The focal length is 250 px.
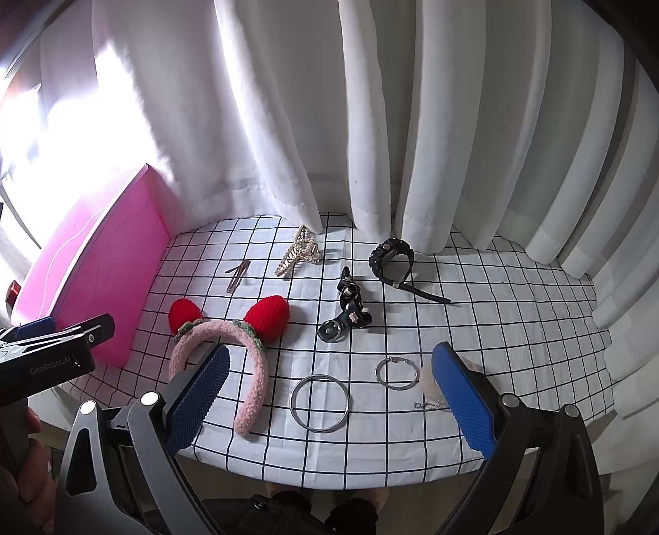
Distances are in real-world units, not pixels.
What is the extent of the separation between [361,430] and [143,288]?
1.379 ft

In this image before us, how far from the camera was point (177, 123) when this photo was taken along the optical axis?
303 mm

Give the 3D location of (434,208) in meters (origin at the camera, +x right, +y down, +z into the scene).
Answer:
(0.148, -0.097, 0.332)

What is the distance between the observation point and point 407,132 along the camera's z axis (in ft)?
1.006

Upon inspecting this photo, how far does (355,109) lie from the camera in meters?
0.253

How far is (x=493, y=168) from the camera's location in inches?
11.75

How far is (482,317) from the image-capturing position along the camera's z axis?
0.337 m

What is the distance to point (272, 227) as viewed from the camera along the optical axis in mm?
464

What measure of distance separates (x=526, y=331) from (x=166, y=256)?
2.234 ft

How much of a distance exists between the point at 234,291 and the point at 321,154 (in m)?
0.263

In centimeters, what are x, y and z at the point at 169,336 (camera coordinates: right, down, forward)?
(-26.2, 9.8, 34.4)

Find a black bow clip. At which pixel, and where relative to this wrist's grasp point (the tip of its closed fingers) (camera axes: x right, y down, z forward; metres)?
(348, 307), offset (0.023, 0.004, 0.201)

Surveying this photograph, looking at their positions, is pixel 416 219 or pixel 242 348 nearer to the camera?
pixel 242 348

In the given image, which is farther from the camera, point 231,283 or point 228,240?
point 228,240

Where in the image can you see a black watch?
(391, 257)

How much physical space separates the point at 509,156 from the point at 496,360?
11.67 inches

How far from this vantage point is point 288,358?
31.9 centimetres

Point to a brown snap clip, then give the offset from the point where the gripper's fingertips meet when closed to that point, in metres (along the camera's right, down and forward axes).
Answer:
(238, 277), offset (-0.155, -0.035, 0.274)

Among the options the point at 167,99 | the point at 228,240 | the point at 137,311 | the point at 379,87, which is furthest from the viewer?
the point at 228,240

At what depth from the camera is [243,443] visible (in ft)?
0.813
